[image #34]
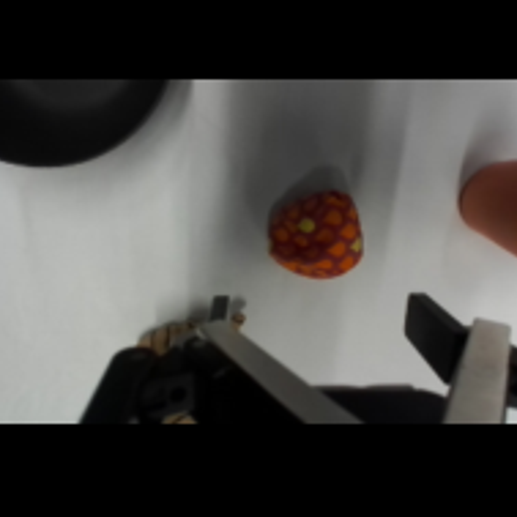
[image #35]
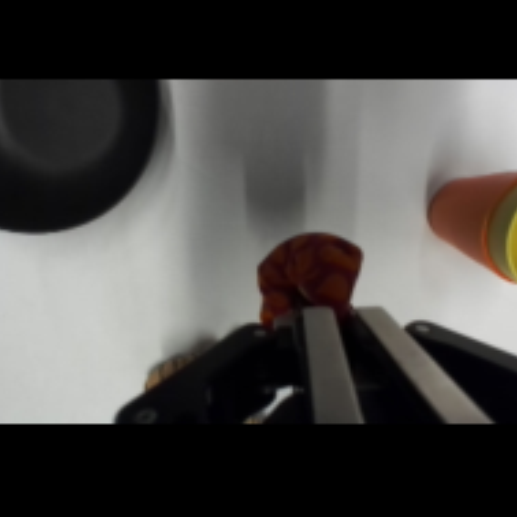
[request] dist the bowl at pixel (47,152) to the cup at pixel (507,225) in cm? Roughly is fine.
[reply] 33
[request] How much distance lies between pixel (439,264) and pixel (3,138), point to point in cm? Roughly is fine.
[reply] 39
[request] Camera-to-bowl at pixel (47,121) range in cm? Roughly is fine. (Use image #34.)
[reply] 24
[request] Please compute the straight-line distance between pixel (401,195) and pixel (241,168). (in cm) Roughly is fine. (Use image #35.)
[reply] 14
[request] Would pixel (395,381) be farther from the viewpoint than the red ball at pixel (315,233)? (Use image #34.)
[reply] Yes
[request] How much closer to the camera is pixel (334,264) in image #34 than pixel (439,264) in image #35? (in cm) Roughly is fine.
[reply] 8
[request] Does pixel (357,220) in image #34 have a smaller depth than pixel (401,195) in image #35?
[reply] Yes
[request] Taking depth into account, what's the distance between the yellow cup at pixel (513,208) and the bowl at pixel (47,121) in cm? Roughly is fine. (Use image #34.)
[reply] 32
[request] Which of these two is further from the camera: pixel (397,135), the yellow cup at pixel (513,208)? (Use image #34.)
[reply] pixel (397,135)
